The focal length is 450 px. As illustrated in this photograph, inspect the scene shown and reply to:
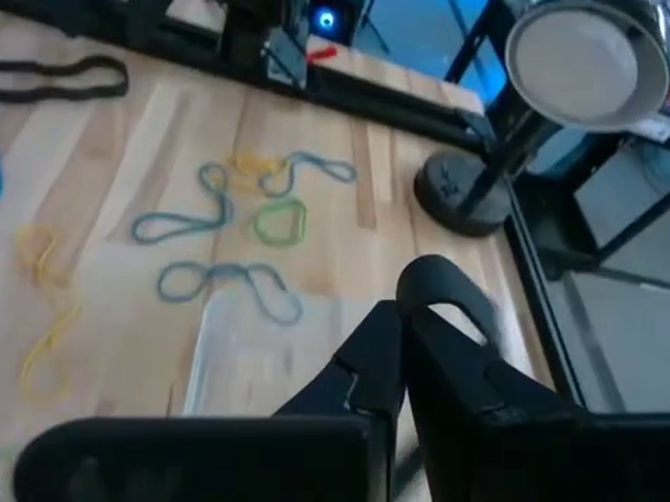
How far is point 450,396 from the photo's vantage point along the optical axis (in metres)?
0.07

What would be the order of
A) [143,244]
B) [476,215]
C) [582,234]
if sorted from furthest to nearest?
[582,234] > [476,215] > [143,244]

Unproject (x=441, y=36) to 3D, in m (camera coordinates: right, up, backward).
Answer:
(0.717, 1.435, -2.985)

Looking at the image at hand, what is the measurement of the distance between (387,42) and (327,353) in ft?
8.63

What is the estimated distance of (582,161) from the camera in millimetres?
1869

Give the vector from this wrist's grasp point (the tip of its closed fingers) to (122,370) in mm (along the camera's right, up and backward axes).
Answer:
(-168, -67, -224)

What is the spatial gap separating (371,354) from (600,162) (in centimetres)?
209.1

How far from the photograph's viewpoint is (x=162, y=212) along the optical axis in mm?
426

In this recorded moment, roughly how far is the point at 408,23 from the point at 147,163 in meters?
2.93

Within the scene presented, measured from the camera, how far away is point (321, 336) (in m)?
0.40

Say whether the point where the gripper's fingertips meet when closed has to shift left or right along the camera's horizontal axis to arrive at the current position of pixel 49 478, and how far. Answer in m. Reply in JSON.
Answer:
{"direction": "left", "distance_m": 0.040}

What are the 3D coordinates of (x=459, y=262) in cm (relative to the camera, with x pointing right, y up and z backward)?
(14.4, -1.4, -51.4)

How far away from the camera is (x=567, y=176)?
6.388ft

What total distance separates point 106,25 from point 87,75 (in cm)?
7.9

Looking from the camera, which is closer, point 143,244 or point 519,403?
point 519,403

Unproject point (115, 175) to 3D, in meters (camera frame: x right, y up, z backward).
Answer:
(-0.203, 0.071, -0.435)

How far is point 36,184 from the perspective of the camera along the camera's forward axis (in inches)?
15.80

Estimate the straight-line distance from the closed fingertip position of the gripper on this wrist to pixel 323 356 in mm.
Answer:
291

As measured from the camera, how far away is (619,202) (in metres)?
2.39

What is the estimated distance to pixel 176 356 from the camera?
350 millimetres

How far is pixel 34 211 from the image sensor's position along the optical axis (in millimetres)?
386

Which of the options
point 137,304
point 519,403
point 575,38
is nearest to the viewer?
point 519,403

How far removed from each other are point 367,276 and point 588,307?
178.5cm

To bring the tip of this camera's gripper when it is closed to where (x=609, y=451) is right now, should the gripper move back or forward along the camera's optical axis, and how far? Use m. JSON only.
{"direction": "back", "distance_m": 0.072}

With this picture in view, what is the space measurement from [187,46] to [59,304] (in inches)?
14.22

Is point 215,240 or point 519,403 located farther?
point 215,240
